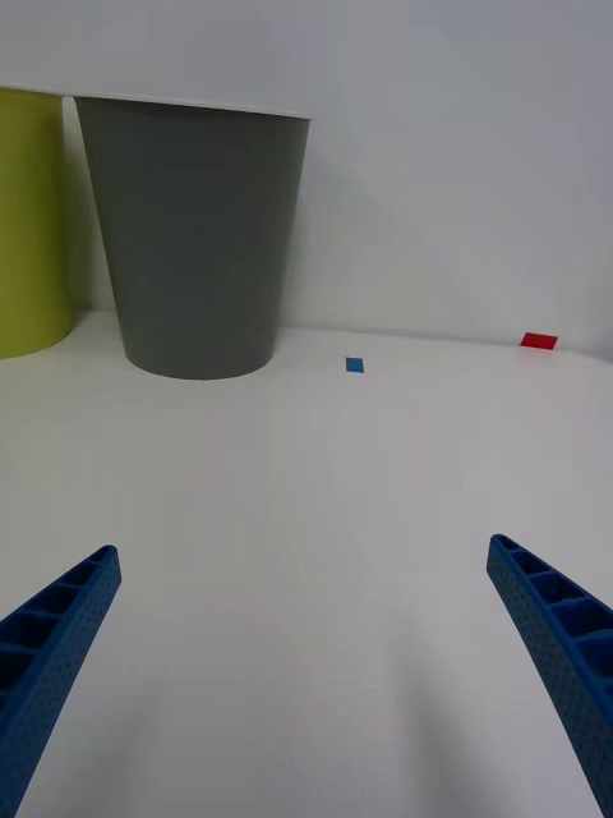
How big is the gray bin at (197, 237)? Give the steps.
Real size ≈ 23.2 cm
Opposite edges: (167, 376), (192, 107)
Size in the image = √((192 − 167)² + (376 − 107)²) = 270 px
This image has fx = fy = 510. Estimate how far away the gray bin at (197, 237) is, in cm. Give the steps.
Depth = focal length × real size ÷ size in the image = 510 × 23.2 ÷ 270 = 43.8 cm
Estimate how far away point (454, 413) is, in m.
0.460
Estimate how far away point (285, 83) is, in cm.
50.4
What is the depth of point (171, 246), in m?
0.420
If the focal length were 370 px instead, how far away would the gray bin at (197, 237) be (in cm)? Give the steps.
Depth = focal length × real size ÷ size in the image = 370 × 23.2 ÷ 270 = 31.8 cm
